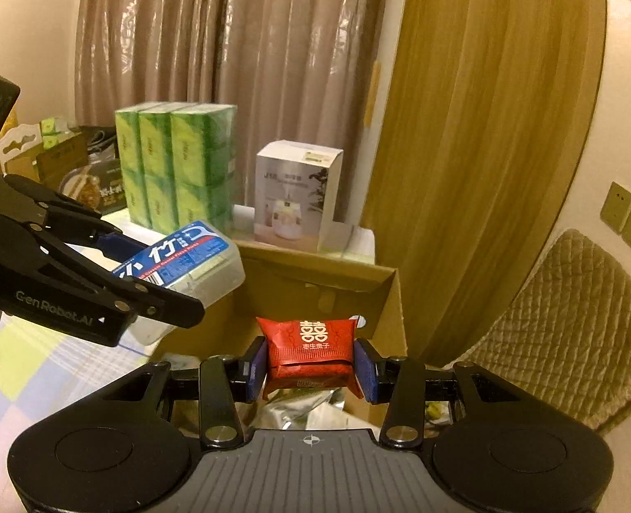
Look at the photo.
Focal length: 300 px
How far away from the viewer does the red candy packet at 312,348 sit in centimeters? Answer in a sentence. The red candy packet at 312,348 is at a depth of 13.1 cm.
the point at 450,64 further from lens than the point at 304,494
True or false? true
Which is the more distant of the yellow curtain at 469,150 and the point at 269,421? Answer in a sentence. As for the yellow curtain at 469,150 and the point at 269,421, the farther away is the yellow curtain at 469,150.
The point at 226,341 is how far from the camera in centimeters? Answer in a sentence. Along the camera's viewing axis, the point at 226,341 is 39.9 cm out.
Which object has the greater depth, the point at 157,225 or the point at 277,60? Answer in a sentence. Of the point at 157,225 and the point at 277,60, the more remote from the camera is the point at 277,60.
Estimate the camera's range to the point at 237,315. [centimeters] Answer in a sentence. The range from the camera to the point at 237,315 is 43.8 cm.
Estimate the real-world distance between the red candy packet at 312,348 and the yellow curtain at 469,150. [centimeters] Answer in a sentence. The segment joining the red candy packet at 312,348 and the yellow curtain at 469,150 has a length of 61.9 cm.
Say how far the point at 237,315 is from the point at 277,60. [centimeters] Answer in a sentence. The distance from the point at 237,315 to the point at 277,60 is 127.8 cm.
